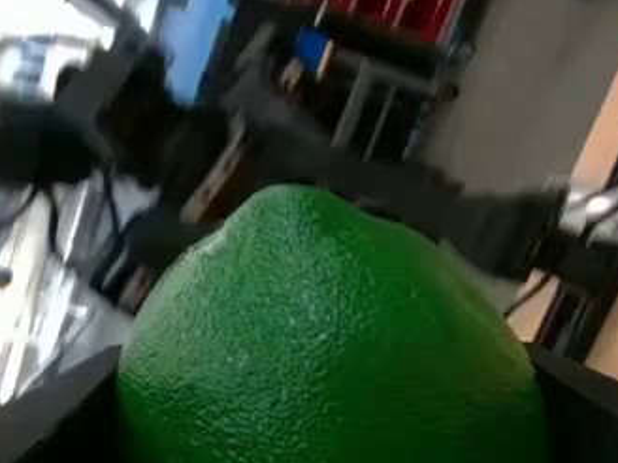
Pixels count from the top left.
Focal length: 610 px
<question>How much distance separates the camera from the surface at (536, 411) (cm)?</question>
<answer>roughly 8.7 centimetres</answer>
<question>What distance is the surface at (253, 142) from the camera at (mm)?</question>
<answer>roughly 343 millimetres</answer>
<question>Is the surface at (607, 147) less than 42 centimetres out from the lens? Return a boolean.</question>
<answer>false</answer>
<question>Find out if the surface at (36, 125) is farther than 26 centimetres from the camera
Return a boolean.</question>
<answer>true</answer>
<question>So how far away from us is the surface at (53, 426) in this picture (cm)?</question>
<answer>roughly 6.9 centimetres</answer>
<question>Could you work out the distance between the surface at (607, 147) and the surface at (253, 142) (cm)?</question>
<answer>roughly 54.2 centimetres</answer>
